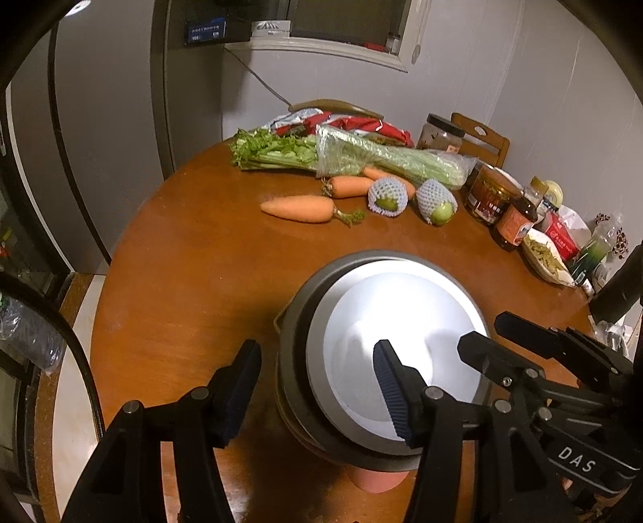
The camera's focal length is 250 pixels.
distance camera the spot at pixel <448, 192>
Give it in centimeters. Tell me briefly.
Seen from the camera, the spot at pixel <448, 192> lies at a depth of 32.0cm.
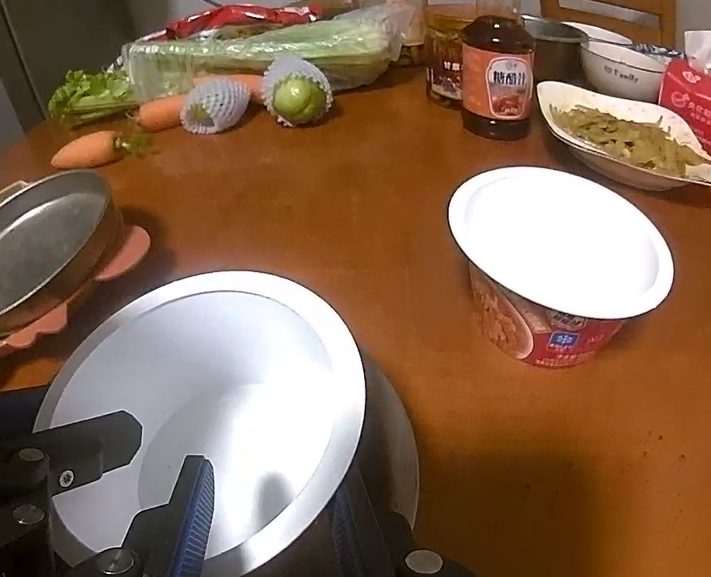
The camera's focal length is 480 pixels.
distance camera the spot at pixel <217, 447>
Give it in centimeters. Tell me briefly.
Seen from the camera, the spot at pixel <217, 447> lies at a depth of 15.6cm.
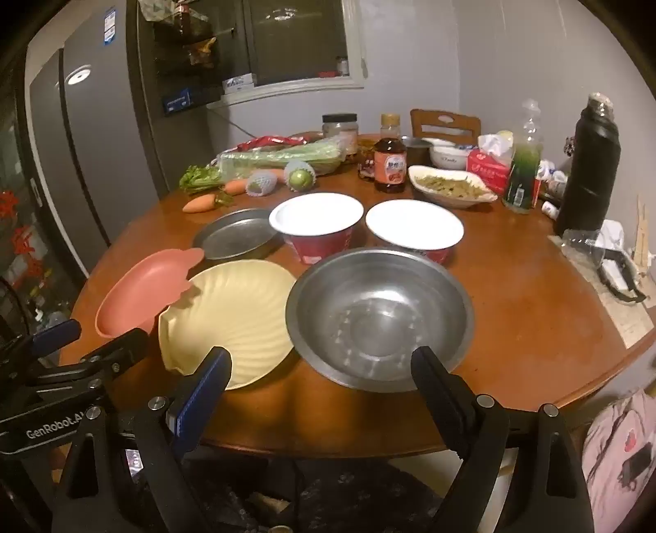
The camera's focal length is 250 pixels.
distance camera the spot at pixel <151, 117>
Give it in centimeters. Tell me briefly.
Seen from the camera, the spot at pixel <151, 117> lies at a depth of 69.6cm.
